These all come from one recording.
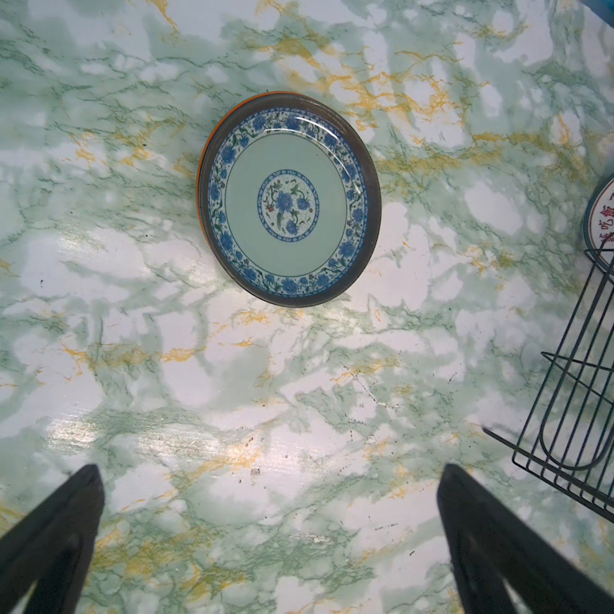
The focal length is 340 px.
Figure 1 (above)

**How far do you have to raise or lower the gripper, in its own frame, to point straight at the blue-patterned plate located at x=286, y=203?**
2.1 centimetres up

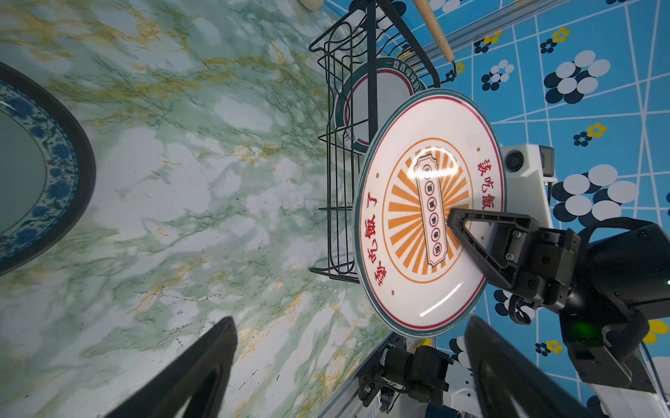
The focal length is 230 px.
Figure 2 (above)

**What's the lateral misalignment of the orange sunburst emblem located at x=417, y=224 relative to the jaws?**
5.6 centimetres right

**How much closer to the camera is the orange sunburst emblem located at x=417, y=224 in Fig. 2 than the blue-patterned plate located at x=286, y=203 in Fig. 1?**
9.2 centimetres

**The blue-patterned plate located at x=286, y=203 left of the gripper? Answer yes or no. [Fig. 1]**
no

